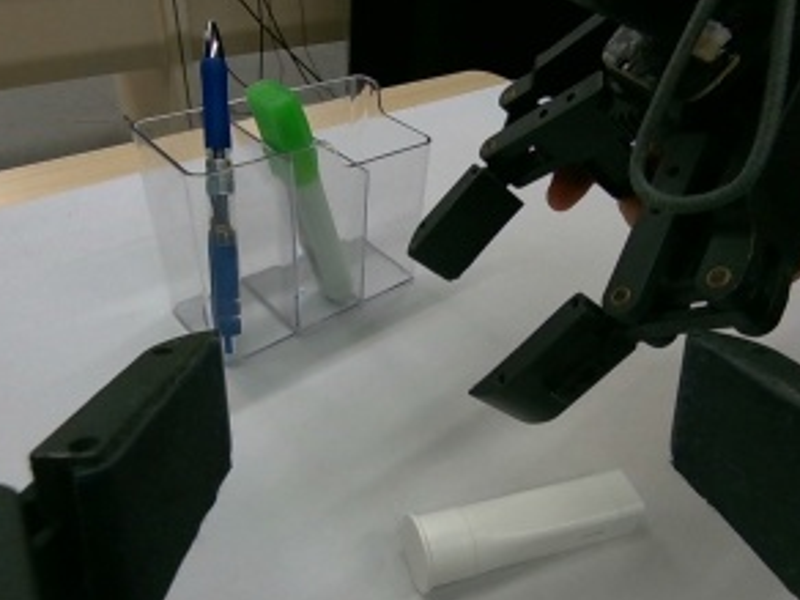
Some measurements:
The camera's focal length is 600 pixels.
Quick check: width of the white tube? Tell me briefly.
Answer: Around 2.3 cm across.
quick check: the white tube or the marker closer to cam? Tell me briefly.
Answer: Closer: the white tube
What size is the white tube along its longest edge? Tell me briefly.
Answer: Around 9.1 cm long.
need distance the blue pen located at (220, 184) to the marker located at (297, 179)
Tell me briefly.
Answer: Around 3.5 cm.
